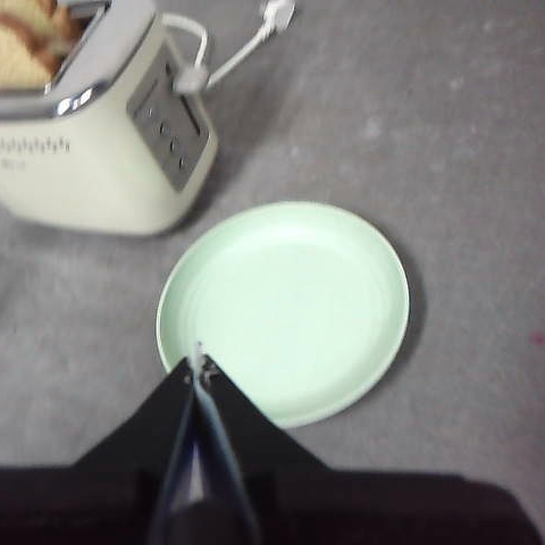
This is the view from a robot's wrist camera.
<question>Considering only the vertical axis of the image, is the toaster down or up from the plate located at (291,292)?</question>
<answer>Up.</answer>
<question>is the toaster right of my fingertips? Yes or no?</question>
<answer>No.</answer>
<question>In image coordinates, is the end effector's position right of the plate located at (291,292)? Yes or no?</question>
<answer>No.</answer>
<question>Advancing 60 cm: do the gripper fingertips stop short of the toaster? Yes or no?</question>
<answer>No.</answer>
